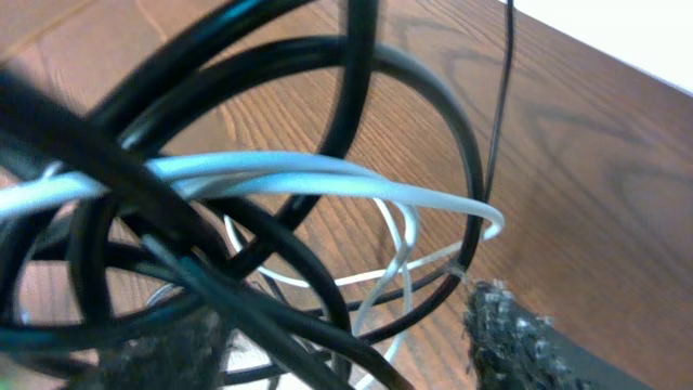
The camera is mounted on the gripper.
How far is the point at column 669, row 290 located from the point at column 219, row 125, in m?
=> 0.459 metres
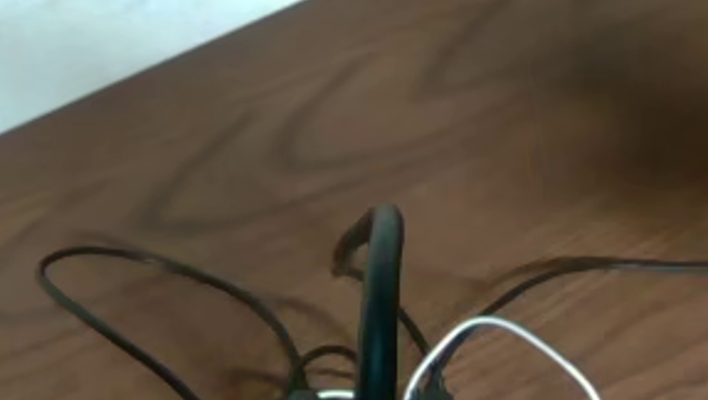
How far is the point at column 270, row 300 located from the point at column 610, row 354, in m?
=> 0.192 metres
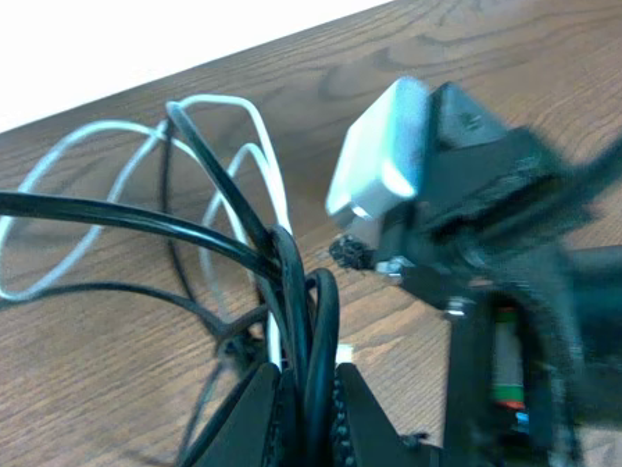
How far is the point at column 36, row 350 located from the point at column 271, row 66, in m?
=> 0.359 metres
